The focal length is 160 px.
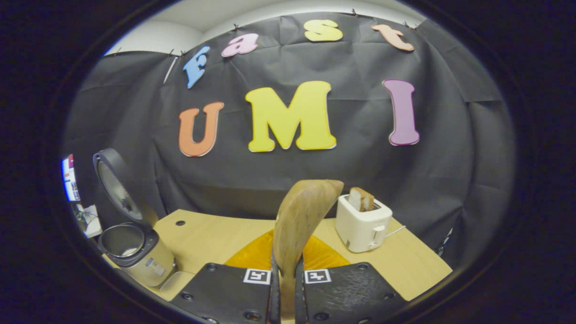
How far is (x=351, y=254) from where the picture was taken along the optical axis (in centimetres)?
36.7

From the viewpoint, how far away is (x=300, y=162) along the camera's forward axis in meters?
0.59

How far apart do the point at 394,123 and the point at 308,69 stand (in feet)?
1.36

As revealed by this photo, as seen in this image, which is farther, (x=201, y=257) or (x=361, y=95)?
(x=361, y=95)

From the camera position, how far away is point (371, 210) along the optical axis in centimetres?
38.7

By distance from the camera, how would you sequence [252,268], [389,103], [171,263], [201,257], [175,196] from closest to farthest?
[252,268] < [171,263] < [201,257] < [389,103] < [175,196]

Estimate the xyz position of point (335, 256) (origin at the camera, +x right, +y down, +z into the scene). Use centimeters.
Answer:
(3.5, 7.6, 8.9)

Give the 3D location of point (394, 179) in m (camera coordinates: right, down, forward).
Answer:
(0.428, 0.068, 0.523)

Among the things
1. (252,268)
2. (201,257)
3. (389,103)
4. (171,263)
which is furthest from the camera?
(389,103)

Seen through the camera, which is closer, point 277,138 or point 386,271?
point 386,271

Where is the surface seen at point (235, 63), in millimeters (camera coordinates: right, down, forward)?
(-268, -603, 642)

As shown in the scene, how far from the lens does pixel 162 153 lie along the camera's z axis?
0.74 metres

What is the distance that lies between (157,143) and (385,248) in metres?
1.29

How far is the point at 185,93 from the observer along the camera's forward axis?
735 mm

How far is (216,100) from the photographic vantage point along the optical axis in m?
0.68

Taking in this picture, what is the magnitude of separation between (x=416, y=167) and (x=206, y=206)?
1.04 meters

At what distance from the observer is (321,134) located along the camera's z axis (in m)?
0.55

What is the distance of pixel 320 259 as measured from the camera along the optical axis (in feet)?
0.29

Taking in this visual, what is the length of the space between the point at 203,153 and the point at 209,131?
0.12 metres

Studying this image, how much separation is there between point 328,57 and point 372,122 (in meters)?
0.37

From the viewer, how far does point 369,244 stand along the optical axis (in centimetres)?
34.4

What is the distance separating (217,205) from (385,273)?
79.0 centimetres

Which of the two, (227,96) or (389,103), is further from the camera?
(227,96)
